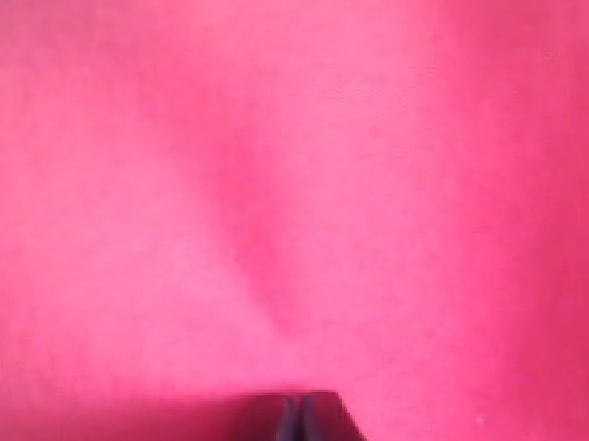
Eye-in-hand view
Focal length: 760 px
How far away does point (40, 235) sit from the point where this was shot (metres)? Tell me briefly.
Looks like 0.11 meters.

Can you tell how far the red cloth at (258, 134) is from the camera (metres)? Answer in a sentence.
I'd say 0.12 meters.

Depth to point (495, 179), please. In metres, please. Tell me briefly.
Estimated at 0.12 meters.

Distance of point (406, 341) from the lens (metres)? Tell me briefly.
Maybe 0.12 meters.

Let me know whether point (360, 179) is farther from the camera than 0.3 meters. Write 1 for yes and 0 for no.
0

